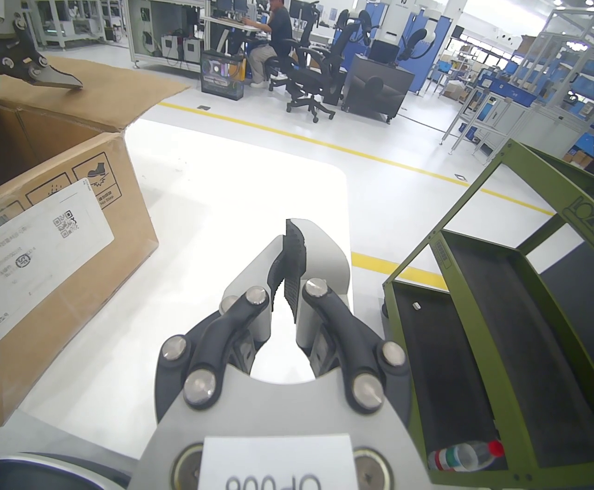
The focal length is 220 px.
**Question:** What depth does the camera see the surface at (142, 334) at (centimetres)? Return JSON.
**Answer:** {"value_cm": 24.0}

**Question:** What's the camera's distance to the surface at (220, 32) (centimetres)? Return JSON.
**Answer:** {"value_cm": 253.6}

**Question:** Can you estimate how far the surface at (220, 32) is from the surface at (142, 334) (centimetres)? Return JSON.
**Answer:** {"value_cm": 349.2}

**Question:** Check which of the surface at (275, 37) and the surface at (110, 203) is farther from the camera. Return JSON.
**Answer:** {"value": "surface at (275, 37)"}

